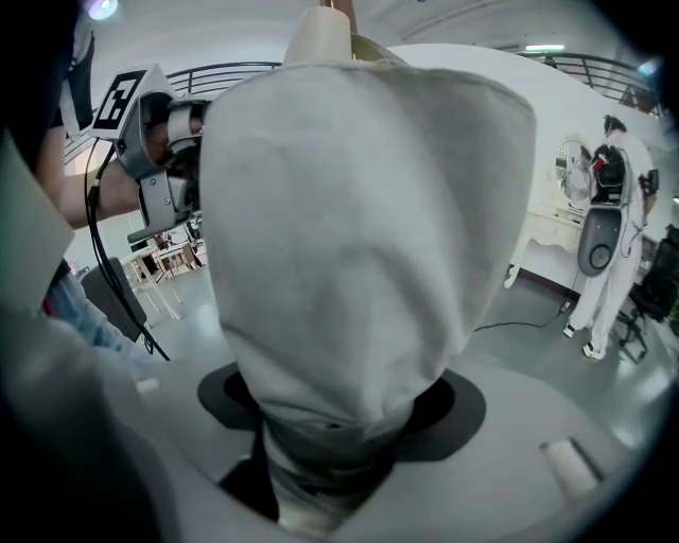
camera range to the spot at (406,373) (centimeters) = 6.4
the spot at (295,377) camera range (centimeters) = 6.4
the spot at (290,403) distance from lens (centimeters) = 6.3
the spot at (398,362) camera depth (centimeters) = 6.2
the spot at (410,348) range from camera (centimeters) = 6.2
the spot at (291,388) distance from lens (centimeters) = 6.3
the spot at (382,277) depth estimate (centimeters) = 6.1
